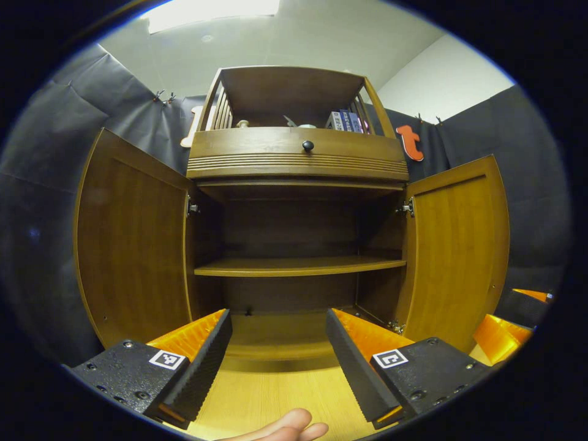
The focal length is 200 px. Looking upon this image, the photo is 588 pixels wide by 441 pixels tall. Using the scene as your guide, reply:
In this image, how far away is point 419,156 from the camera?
863 mm

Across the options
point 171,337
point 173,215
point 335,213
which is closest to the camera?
point 171,337

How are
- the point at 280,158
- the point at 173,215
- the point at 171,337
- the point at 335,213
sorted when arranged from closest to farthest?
the point at 171,337
the point at 173,215
the point at 280,158
the point at 335,213

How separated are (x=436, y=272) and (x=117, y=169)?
0.58m

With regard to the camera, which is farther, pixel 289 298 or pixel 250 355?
pixel 289 298

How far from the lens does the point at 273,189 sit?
45.8 centimetres

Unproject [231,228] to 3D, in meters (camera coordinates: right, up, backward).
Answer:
(-0.229, -0.032, -0.694)

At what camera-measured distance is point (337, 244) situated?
72.0 centimetres

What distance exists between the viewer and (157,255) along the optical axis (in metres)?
0.26

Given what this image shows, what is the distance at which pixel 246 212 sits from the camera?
2.305ft

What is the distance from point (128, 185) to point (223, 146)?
24.7cm

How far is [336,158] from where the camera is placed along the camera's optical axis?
0.41 meters

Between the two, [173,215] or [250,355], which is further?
[250,355]

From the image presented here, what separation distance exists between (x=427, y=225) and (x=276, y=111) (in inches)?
31.73

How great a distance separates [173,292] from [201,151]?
0.34 meters

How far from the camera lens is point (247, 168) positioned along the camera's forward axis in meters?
0.38

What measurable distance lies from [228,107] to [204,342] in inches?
34.85

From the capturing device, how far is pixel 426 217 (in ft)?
1.20

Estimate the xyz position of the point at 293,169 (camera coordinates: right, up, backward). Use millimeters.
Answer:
(-1, 119, -393)

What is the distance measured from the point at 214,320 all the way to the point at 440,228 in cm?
42.0

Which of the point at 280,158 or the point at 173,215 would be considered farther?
the point at 280,158

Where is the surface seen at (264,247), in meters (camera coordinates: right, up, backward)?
(-0.108, -0.111, -0.704)

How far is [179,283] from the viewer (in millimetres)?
316
